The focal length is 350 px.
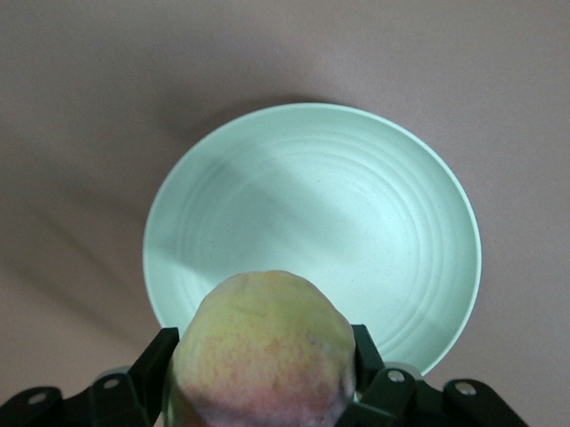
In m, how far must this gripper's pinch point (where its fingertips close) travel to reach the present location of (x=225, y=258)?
0.095

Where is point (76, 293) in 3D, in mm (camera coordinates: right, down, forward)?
(-168, 62, 273)

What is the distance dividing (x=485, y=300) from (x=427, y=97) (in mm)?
152

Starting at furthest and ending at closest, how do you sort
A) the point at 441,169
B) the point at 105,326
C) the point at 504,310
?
1. the point at 105,326
2. the point at 504,310
3. the point at 441,169

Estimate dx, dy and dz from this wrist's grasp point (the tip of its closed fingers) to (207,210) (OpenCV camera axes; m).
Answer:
(-0.044, -0.063, 0.073)

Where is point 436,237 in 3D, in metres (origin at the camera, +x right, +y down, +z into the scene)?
(0.099, 0.015, 0.228)

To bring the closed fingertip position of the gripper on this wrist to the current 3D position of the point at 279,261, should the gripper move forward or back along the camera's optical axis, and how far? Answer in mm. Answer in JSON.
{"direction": "forward", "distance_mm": 83}

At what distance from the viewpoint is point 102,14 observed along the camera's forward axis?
0.715ft

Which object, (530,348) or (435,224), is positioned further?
(530,348)

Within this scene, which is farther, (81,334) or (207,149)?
(81,334)

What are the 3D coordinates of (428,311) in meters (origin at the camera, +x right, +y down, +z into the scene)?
(0.099, 0.068, 0.240)

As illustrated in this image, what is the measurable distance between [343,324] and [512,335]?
20.2 cm

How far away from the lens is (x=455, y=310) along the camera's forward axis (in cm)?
23.1

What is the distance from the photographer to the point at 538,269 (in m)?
0.242

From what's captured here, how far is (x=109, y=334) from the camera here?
11.05 inches

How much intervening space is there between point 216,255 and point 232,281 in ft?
0.371

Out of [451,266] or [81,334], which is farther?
[81,334]

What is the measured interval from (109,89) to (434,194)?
0.738ft

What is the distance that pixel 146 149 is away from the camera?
0.783ft

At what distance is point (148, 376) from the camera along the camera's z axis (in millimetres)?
119

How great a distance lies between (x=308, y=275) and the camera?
9.79 inches

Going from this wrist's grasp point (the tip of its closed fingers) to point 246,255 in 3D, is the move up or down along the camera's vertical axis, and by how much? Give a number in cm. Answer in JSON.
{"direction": "up", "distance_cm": 3.1}

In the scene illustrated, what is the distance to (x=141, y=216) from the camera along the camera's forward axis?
25.2 centimetres

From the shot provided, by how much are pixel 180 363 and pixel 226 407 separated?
24 millimetres

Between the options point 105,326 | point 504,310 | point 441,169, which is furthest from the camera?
point 105,326

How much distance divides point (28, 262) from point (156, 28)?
204 millimetres

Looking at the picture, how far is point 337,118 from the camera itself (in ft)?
0.676
